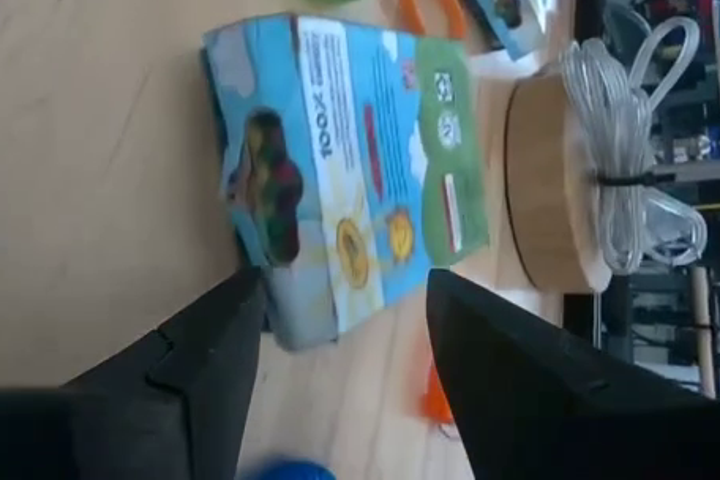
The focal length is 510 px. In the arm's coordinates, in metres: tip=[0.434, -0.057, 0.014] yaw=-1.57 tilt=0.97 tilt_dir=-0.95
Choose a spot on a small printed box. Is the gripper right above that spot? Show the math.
Small printed box: at (351, 182)
Going straight down, the gripper lands at: (338, 284)
Offset right in the image ≈ 0.005 m
Offset up in the image ≈ 0.023 m
Image right, in the arm's axes = (cos(yaw), sin(yaw)) = (cos(-1.57), sin(-1.57)) = (0.001, -1.000)
Image up, in the arm's axes = (-sin(yaw), cos(yaw)) = (1.000, 0.001)
Move = offset right * image right + offset up * image up = 0.005 * (0.001, -1.000) + 0.023 * (1.000, 0.001) = (0.023, -0.005) m
New position = tip + move = (0.434, -0.057) + (0.023, -0.005) = (0.457, -0.062) m
Distance to move = sqrt(0.023^2 + (-0.005)^2) = 0.024 m
Lined up (within 0.02 m)? 0.024 >= 0.02, so no
